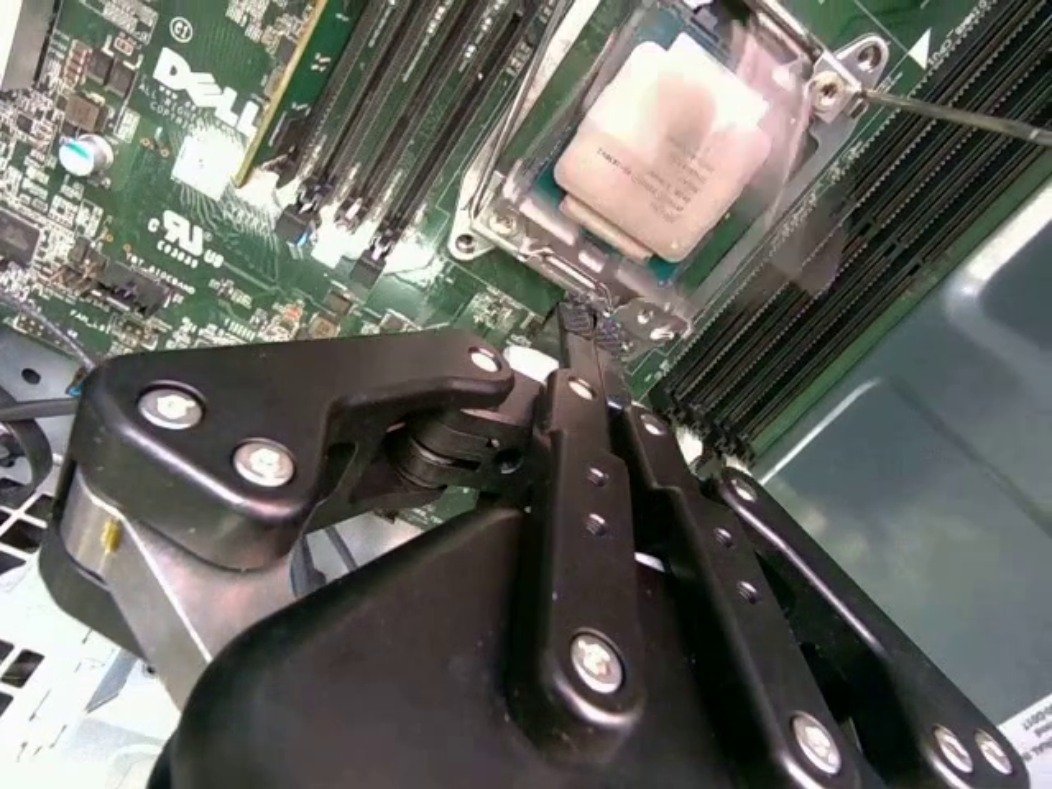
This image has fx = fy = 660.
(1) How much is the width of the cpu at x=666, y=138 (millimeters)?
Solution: Roughly 43 mm
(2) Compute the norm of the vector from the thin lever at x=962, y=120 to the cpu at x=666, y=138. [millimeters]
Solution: Roughly 61 mm
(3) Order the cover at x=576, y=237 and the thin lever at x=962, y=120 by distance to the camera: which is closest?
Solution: The thin lever
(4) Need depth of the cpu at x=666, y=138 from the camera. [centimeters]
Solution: Roughly 15.7 cm
